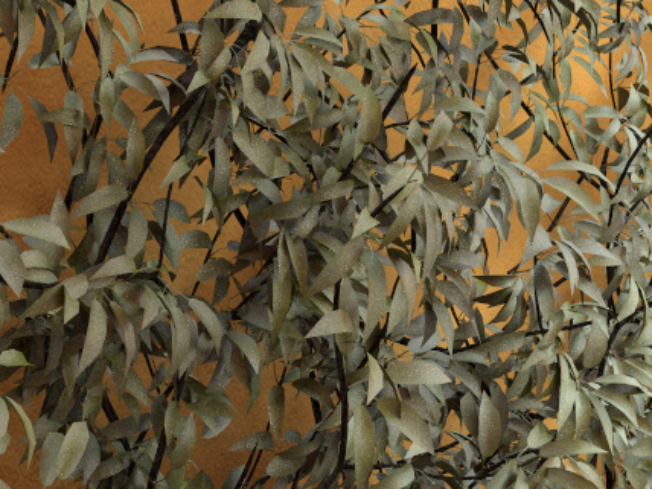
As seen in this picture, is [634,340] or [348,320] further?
[634,340]

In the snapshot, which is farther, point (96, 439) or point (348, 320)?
point (96, 439)

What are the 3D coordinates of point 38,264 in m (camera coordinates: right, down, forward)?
(-0.28, 0.02, 1.30)

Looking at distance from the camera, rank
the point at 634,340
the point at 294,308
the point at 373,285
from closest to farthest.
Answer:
the point at 373,285 → the point at 294,308 → the point at 634,340

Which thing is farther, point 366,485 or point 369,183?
point 366,485

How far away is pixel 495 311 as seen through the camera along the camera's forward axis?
7.85 ft

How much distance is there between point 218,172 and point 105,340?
0.73 ft

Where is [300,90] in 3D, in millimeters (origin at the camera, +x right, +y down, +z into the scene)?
(-29, -178, 1560)

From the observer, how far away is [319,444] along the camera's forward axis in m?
1.69

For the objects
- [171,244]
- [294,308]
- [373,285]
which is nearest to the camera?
[373,285]

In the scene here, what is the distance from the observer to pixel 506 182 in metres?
1.95

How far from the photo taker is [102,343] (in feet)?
4.42

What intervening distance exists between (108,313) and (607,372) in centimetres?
78

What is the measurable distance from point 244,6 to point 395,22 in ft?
0.91

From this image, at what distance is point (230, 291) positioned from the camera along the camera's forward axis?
1.96m

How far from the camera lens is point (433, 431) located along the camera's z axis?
1739 mm

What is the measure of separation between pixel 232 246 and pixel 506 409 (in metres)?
0.41

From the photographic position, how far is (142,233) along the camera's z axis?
4.86 ft

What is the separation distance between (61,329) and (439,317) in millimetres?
499

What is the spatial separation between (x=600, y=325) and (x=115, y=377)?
590 millimetres

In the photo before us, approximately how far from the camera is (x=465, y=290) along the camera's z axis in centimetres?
166

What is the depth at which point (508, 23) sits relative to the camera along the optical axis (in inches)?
84.0

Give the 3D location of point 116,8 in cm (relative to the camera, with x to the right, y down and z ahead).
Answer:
(-22, -25, 143)
